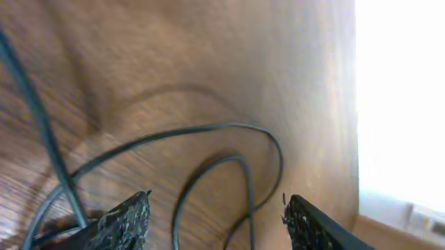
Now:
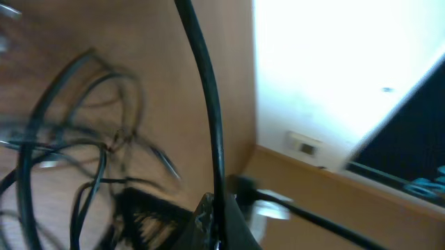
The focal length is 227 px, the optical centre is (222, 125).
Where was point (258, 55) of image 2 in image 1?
[365, 117]
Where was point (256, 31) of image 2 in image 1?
[363, 92]
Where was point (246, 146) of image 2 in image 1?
[350, 218]
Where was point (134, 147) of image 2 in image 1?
out of view
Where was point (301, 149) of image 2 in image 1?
[434, 229]
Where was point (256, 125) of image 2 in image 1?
[360, 192]
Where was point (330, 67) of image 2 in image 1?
out of view
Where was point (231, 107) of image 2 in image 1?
[337, 183]
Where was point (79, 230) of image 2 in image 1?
out of view
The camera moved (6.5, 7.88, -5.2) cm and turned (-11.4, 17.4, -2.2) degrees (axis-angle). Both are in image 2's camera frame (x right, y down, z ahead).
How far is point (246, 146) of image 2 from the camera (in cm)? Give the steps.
Same point in image 1: (350, 218)
Lens distortion: small
Without the rotation = (350, 218) rotated by (11.4, -17.4, 2.2) degrees = (264, 164)
Disparity in x = 264 - 246 = 18 px
Pixels from centre = 264 - 222 = 42 px
Depth = (focal length · move right - pixels from centre · move ahead) / disparity = (227 · 6.5 - 42 · (-5.2)) / 18 = (1475.5 - (-218.4)) / 18 = 1693.9 / 18 = 94.1 cm
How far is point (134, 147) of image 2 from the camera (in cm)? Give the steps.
Same point in image 1: out of view, so can't triangulate
Depth ≈ 32.5 cm
